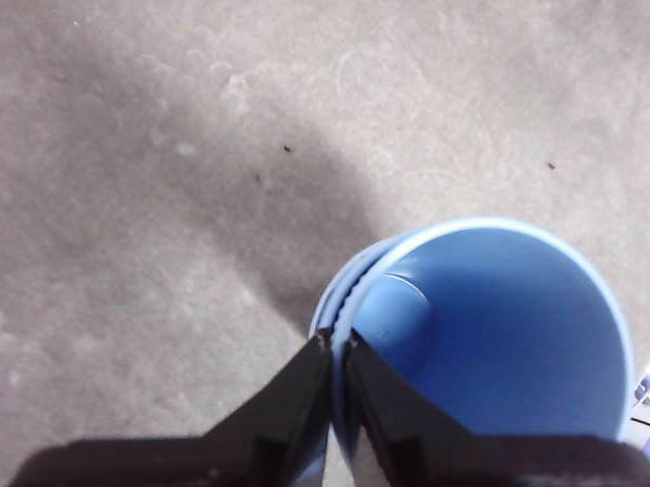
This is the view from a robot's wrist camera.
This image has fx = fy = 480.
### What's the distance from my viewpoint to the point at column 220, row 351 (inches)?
10.1

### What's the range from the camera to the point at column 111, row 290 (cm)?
25.3

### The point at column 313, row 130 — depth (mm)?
282

